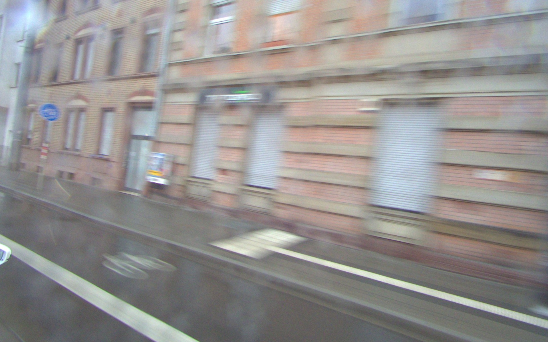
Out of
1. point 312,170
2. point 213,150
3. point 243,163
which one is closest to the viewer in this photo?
point 312,170

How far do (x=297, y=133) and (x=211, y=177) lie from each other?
3420 mm

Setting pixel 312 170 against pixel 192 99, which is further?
pixel 192 99

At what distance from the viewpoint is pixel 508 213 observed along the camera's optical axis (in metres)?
5.23

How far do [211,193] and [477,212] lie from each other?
698 cm

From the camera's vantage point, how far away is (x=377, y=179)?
6.60 meters

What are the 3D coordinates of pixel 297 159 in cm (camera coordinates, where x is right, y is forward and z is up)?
(60, 751, 49)

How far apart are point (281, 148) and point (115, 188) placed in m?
7.51

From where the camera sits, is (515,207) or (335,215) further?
(335,215)

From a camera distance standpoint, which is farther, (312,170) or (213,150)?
(213,150)

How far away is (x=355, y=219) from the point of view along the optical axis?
21.4 ft

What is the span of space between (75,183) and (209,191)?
7.49 m

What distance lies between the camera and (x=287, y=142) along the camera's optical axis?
7.66 metres

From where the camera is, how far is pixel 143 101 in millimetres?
10853

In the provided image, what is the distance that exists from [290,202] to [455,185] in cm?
371

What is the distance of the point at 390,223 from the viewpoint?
6.24m

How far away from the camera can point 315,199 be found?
22.9ft

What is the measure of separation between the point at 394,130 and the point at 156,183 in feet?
25.0

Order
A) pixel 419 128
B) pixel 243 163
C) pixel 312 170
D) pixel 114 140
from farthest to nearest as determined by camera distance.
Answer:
1. pixel 114 140
2. pixel 243 163
3. pixel 312 170
4. pixel 419 128

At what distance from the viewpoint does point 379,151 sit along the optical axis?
21.7 feet

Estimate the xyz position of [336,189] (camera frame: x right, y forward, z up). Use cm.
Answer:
(148, 678, -26)

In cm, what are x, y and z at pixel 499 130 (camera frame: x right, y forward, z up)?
(421, 530, 88)

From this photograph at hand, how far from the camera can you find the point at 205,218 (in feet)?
26.4
